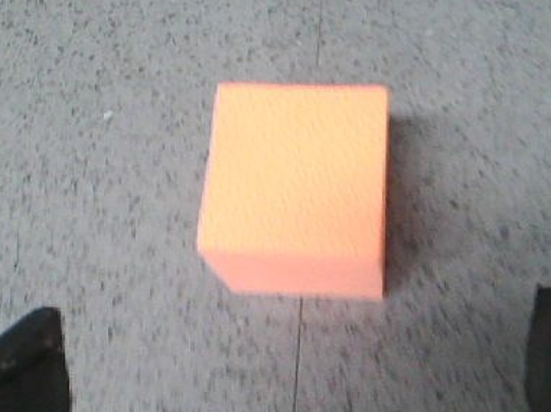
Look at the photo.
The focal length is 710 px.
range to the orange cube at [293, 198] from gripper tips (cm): 11.7
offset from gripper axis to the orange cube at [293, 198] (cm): 0.1 to the left, 2.3 down
